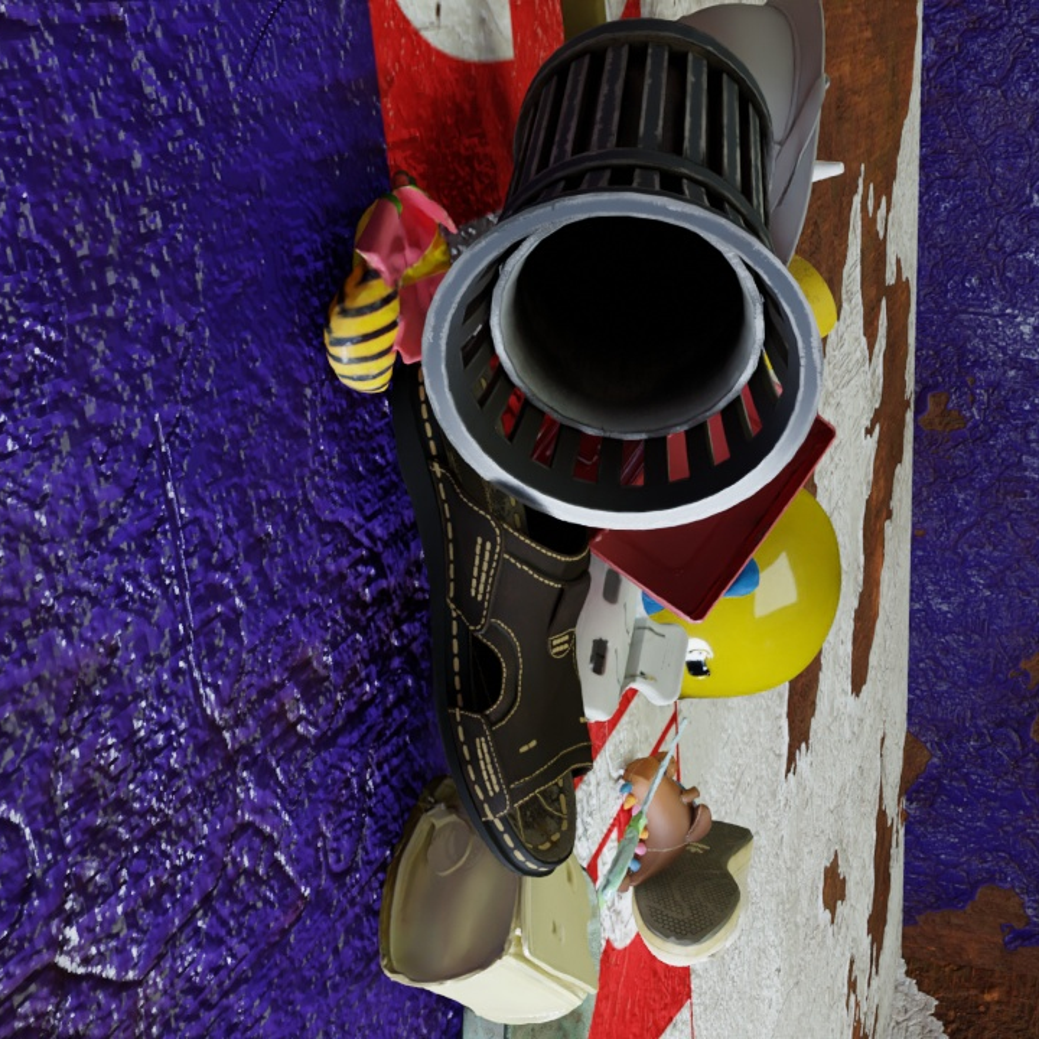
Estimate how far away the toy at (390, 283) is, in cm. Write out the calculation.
Opposite edges: (423, 189), (355, 390)
Physical span across the view ≈ 9.5 cm
Span in pixels = √((423 − 355)² + (390 − 189)²) = 212 px
Focal length ≈ 1320 px
Depth = focal length × physical span ÷ span in pixels = 1320 × 9.5 ÷ 212 = 59.2 cm
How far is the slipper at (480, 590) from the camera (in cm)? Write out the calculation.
Opposite edges: (418, 367), (494, 849)
Physical span across the view ≈ 23.5 cm
Span in pixels = √((494 − 418)² + (849 − 367)²) = 488 px
Depth = focal length × physical span ÷ span in pixels = 1320 × 23.5 ÷ 488 = 63.6 cm
